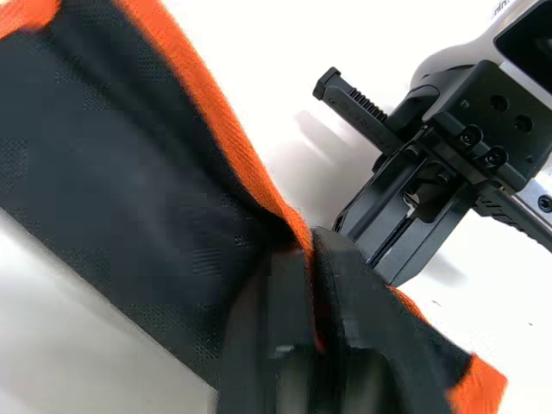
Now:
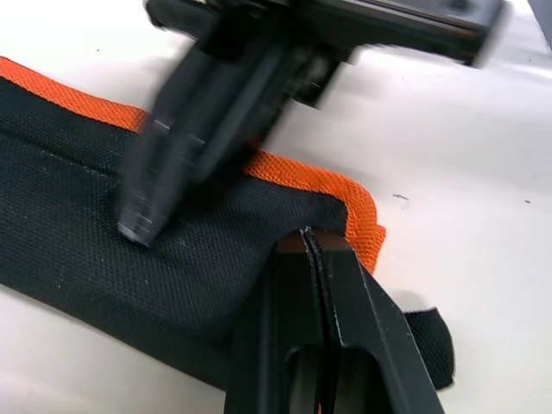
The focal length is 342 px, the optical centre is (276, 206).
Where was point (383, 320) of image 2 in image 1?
on the gripper
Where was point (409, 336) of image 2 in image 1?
on the gripper
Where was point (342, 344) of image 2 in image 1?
on the gripper
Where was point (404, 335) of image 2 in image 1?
on the gripper
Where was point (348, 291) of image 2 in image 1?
on the gripper
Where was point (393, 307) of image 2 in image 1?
on the gripper
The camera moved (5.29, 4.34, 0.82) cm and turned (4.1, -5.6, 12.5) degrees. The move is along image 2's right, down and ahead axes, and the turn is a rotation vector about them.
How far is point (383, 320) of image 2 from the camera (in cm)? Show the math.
Same point in image 1: it moves with the camera, so can't triangulate
Depth by eye ≈ 6.2 cm
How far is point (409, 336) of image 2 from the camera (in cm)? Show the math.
Same point in image 1: it moves with the camera, so can't triangulate
Depth by eye ≈ 6.2 cm
